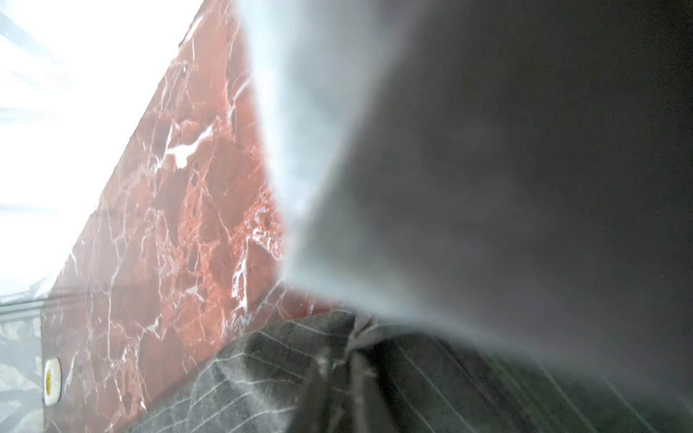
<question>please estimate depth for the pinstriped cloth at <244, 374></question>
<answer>12.8 cm</answer>
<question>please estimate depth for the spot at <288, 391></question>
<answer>11.6 cm</answer>
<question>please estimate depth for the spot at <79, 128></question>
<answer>31.0 cm</answer>
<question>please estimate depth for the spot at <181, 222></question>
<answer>22.7 cm</answer>
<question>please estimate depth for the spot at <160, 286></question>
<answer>24.4 cm</answer>
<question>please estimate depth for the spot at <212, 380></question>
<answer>15.0 cm</answer>
